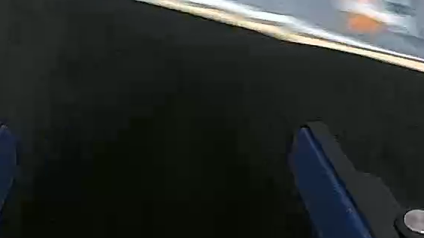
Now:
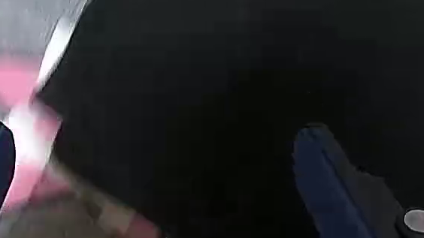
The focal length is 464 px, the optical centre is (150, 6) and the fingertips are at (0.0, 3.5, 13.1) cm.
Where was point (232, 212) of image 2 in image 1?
[75, 235]
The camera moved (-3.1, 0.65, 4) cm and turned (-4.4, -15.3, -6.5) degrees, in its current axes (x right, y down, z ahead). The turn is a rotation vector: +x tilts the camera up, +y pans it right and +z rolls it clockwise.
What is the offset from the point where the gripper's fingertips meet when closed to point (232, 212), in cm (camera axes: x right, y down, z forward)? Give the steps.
Match in image 1: (75, 235)
Lens distortion: too large to triangulate
Depth by eye ≈ 16.5 cm
Right of the camera ≈ 3.2 cm
Down from the camera ≈ 8.0 cm
From the fingertips = (right, down, depth) - fingertips = (3.2, 8.0, 16.5) - (0.0, 3.5, 13.1) = (3.2, 4.5, 3.4) cm
If I closed now, would that point be between the fingertips? no
